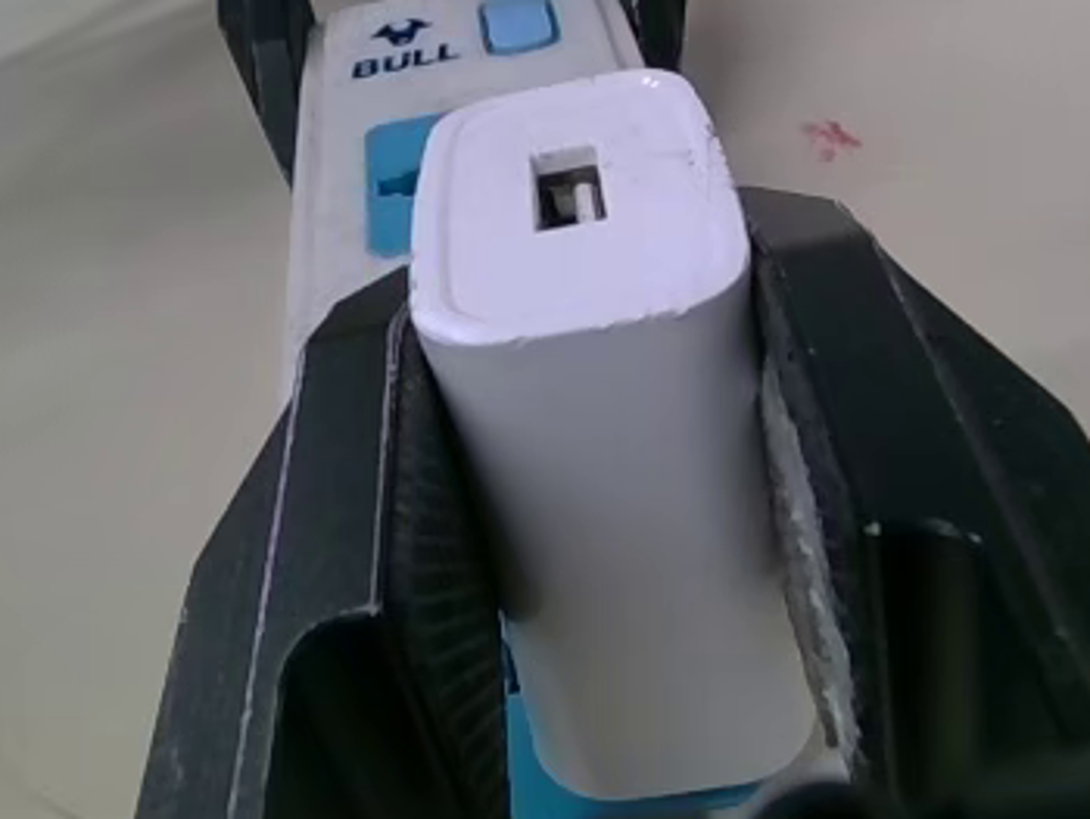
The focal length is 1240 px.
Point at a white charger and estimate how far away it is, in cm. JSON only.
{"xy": [583, 253], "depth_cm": 8.1}
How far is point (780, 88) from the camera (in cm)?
23.6
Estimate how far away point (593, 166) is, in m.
0.091
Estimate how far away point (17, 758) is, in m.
0.147
